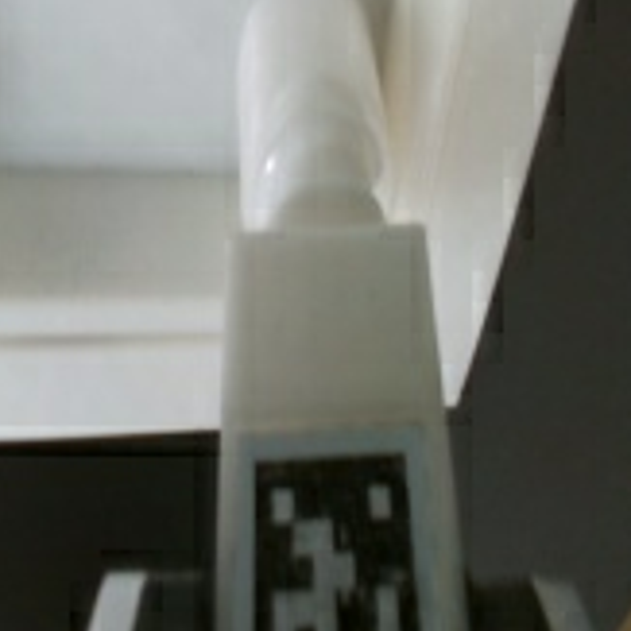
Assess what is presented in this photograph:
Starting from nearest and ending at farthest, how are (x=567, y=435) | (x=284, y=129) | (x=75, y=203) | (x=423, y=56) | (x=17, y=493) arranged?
(x=284, y=129), (x=423, y=56), (x=75, y=203), (x=17, y=493), (x=567, y=435)

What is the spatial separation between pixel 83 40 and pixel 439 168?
8.2cm

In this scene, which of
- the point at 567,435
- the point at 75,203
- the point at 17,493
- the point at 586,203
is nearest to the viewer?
the point at 75,203

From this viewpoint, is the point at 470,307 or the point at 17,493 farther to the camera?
the point at 17,493

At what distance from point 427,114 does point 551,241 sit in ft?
0.261

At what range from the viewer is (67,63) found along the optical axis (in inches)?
5.48

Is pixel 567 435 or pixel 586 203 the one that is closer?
pixel 586 203

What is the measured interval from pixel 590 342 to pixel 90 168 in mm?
164

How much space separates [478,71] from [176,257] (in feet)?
0.238

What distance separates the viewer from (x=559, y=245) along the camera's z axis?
0.190 metres

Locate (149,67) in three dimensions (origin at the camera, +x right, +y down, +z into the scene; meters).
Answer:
(-0.039, -0.033, 0.143)

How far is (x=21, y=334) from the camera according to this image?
0.458ft

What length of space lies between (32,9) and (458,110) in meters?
0.093

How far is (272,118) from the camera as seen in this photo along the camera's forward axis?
0.104 metres

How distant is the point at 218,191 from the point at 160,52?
0.025 meters

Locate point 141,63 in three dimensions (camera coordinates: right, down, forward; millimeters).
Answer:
(-41, -33, 142)

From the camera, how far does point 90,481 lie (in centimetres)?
21.5

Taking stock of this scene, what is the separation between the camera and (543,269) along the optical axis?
19.3 centimetres

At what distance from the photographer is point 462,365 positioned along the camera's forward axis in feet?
0.538

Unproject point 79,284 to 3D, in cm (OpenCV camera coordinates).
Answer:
(-5.5, -0.4, 13.9)

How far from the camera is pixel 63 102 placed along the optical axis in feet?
0.471

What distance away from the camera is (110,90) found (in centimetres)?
14.4

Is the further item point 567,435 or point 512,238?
point 567,435
